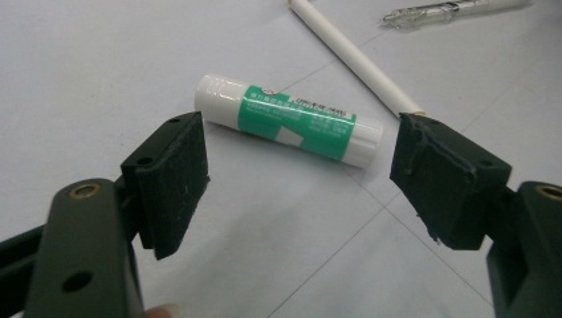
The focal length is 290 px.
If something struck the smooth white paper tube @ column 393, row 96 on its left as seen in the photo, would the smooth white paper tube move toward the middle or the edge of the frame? The edge
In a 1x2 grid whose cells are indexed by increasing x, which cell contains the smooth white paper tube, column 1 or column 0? Column 1
